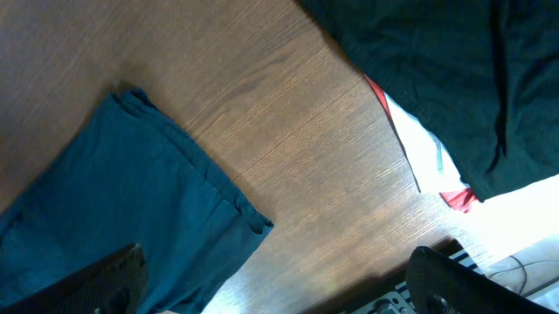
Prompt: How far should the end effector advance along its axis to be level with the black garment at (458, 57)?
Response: Approximately 9.3 inches.

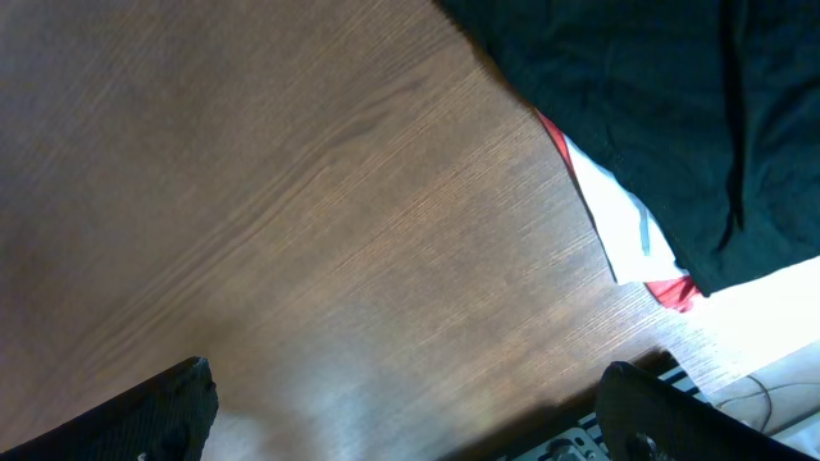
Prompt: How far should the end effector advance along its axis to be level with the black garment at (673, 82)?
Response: Approximately 9.3 inches.

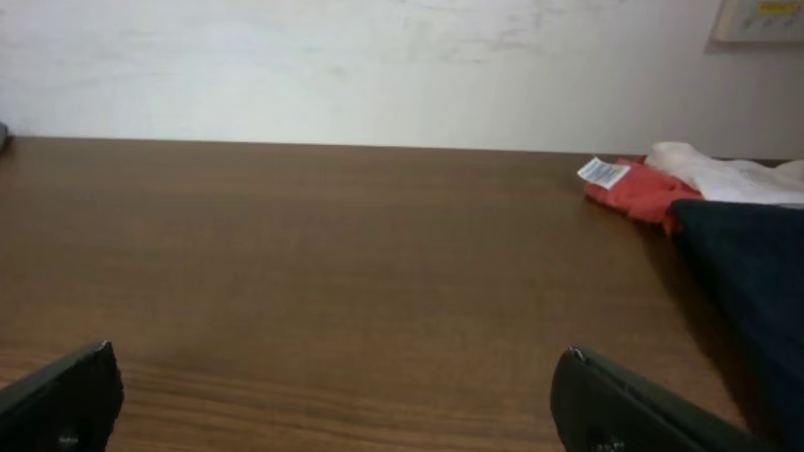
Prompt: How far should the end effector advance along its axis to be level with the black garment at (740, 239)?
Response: Approximately 9.9 inches.

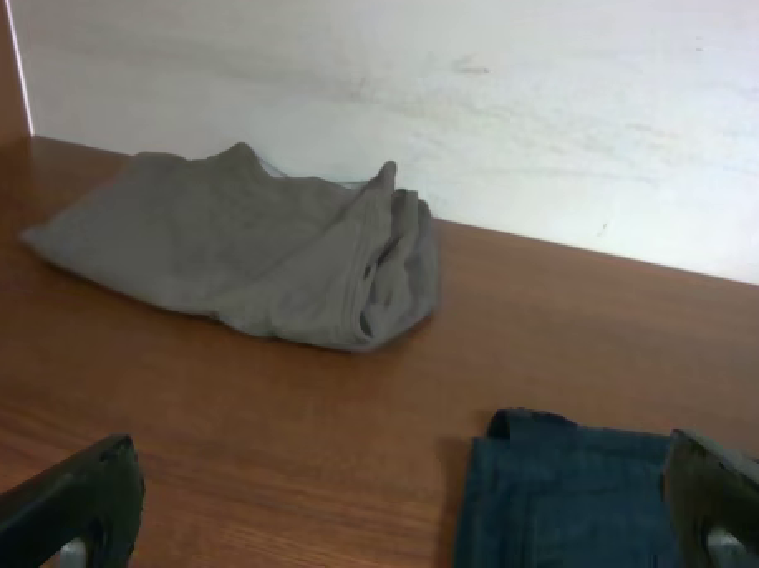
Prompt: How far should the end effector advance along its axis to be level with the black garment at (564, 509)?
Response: Approximately 5.2 inches.

